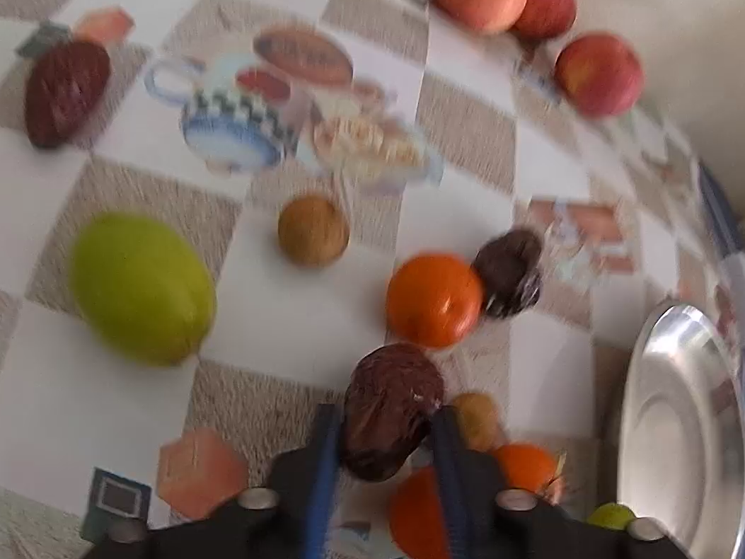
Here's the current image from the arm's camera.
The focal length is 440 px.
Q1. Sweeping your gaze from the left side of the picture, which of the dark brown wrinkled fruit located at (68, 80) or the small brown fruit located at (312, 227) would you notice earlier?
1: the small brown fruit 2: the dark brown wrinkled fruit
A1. 2: the dark brown wrinkled fruit

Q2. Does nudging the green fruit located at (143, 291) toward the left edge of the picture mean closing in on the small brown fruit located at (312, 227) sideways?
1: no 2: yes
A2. 1: no

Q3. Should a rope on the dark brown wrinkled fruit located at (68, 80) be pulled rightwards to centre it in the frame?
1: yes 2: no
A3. 1: yes

